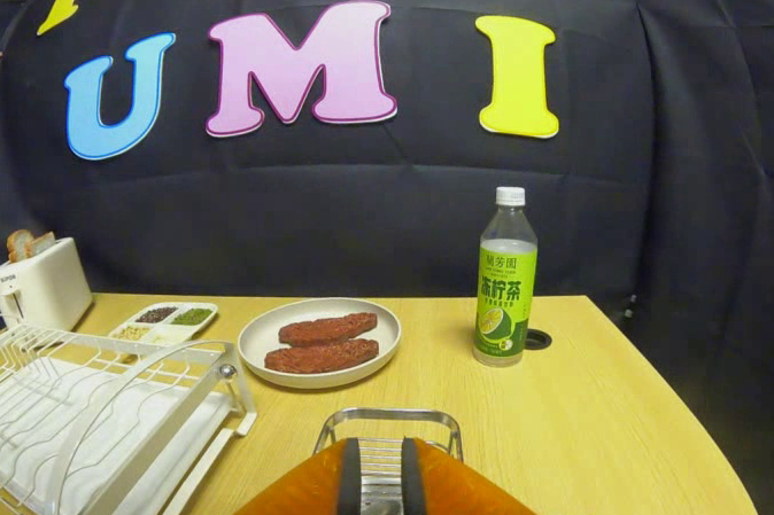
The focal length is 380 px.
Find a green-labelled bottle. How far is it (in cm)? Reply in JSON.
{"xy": [504, 287], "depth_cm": 36.5}
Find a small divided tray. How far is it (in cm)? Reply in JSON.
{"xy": [163, 320], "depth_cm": 52.1}
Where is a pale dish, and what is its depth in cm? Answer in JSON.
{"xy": [255, 340], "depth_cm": 46.3}
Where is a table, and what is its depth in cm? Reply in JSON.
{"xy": [616, 436], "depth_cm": 26.3}
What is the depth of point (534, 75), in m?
0.557
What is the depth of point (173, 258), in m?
0.666
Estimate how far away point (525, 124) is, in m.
0.593
